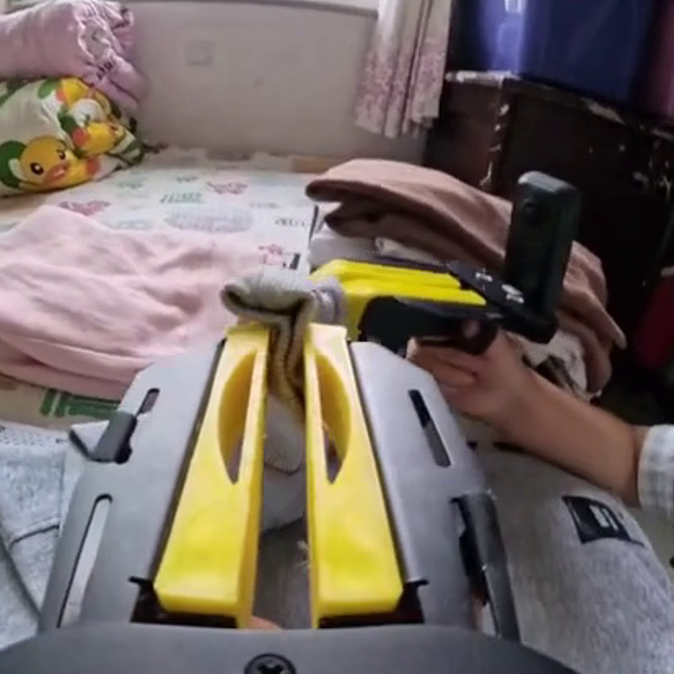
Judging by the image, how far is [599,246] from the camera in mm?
1392

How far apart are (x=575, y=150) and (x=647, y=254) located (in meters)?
0.475

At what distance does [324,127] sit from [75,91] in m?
1.057

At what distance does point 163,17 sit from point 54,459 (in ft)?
6.302

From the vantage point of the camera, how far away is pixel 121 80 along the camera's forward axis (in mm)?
1458

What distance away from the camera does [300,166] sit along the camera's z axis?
1729 millimetres

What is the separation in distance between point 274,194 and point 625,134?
115.9 cm

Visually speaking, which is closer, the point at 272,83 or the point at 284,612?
the point at 284,612

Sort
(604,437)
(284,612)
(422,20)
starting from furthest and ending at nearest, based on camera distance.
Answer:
(422,20) → (604,437) → (284,612)

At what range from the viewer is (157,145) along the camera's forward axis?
179.3cm

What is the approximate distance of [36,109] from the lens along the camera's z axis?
1.036m

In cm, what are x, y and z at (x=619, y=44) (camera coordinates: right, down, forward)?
(91.3, -88.4, 110.4)

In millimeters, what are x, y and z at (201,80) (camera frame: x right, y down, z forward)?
(-566, -1108, 1719)

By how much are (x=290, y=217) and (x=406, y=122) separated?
0.855 meters

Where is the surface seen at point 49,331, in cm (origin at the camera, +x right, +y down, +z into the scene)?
(-34.5, -0.4, 48.1)

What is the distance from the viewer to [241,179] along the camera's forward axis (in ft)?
4.871

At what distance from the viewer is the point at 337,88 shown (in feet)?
5.881

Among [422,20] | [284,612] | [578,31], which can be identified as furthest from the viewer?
[422,20]

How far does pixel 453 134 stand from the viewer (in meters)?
1.552

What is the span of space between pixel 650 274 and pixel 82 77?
6.694ft

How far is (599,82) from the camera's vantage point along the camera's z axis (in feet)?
3.844

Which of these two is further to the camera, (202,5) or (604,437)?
(202,5)

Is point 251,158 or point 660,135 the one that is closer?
point 660,135
